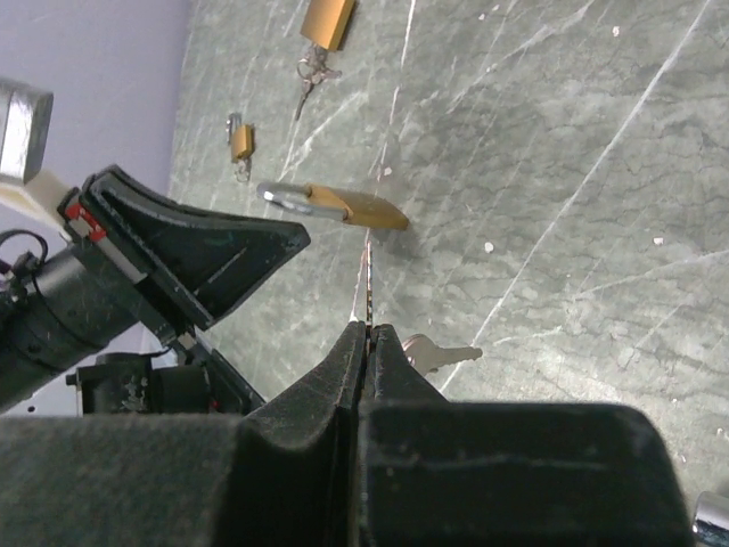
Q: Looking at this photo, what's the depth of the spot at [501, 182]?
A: 29.2cm
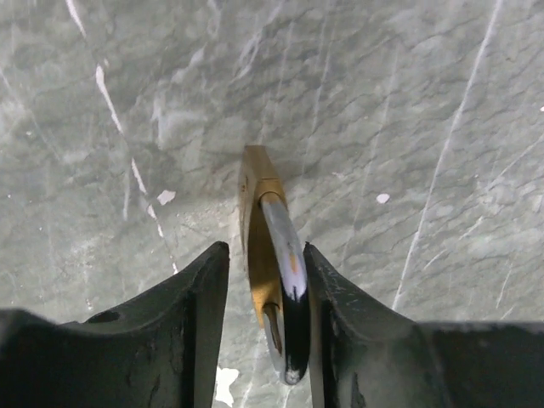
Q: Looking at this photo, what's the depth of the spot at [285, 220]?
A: 12.1cm
